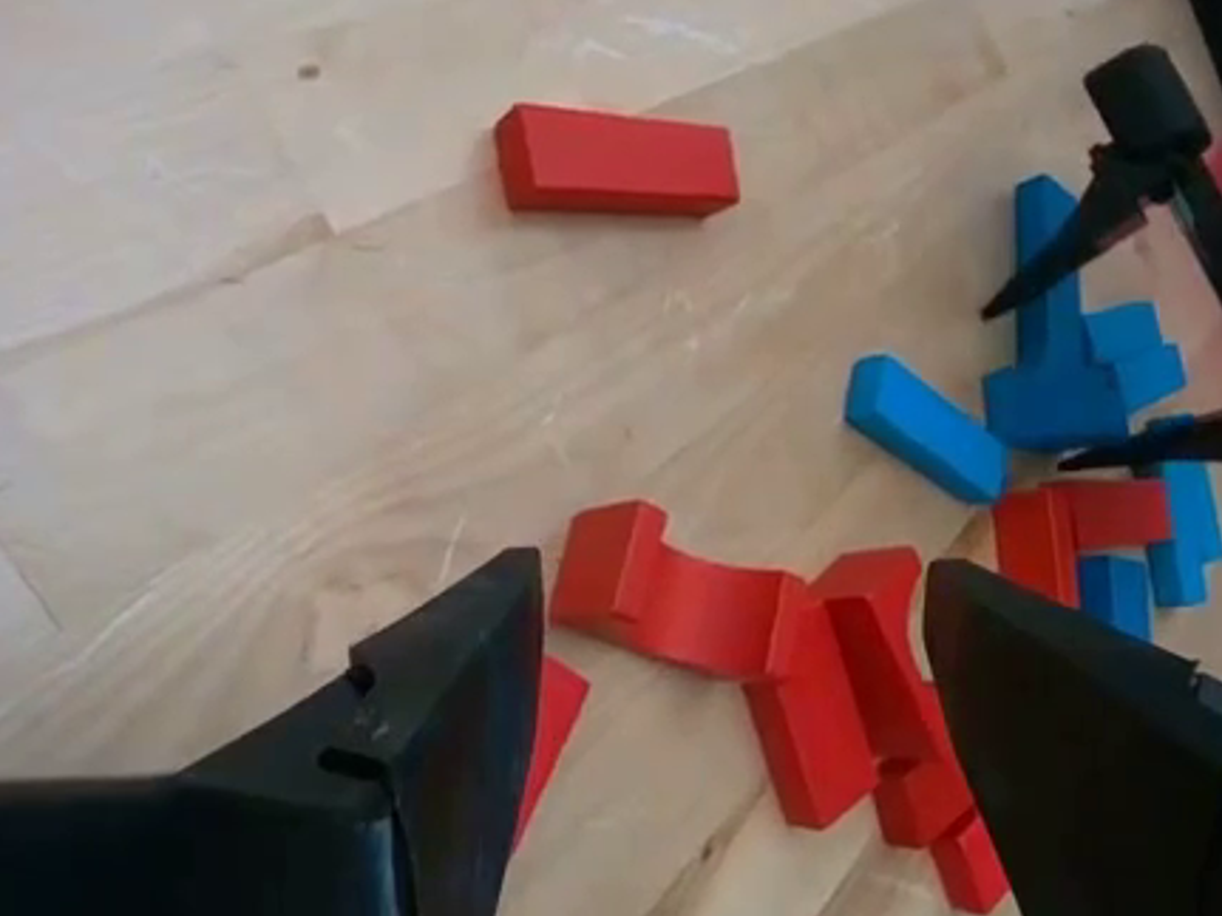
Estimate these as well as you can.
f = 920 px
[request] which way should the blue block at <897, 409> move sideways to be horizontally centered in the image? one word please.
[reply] left
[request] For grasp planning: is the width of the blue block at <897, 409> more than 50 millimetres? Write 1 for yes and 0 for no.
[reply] 0
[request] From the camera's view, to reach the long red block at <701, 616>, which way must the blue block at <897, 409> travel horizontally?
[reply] left
